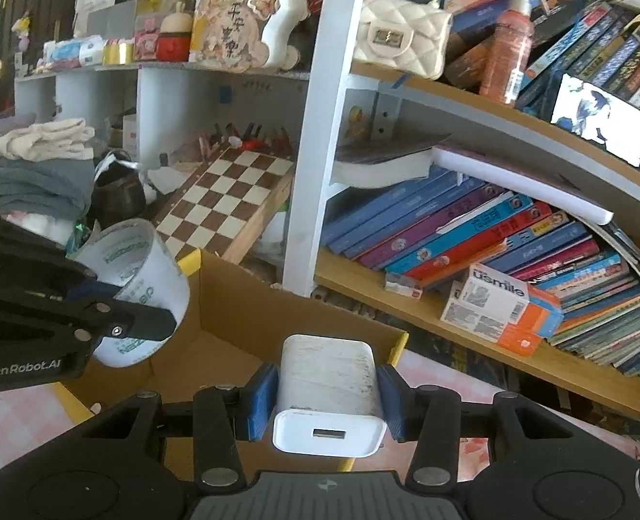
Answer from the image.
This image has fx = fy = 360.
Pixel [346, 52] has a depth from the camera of 0.352 metres.
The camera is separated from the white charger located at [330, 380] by 0.133 metres.
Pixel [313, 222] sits 0.460 metres from the camera.
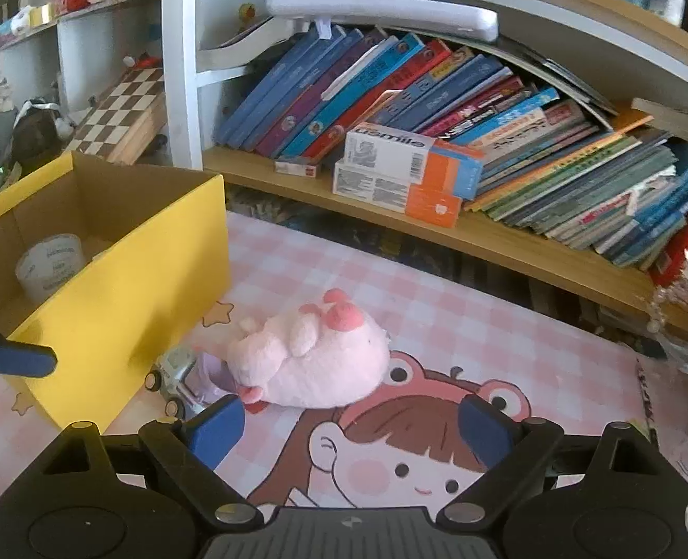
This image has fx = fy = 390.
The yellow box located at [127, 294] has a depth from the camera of 0.235 metres.
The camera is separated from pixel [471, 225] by 0.428 metres.
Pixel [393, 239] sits 0.564 metres from the camera.
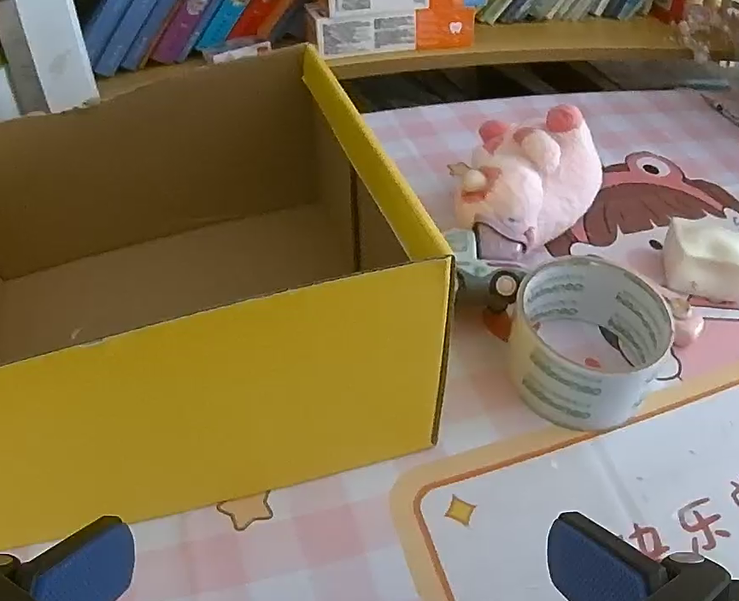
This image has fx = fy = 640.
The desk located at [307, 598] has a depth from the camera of 0.246 metres.
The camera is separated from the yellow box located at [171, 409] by 0.225 metres.
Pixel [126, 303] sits 0.375 metres from the camera.
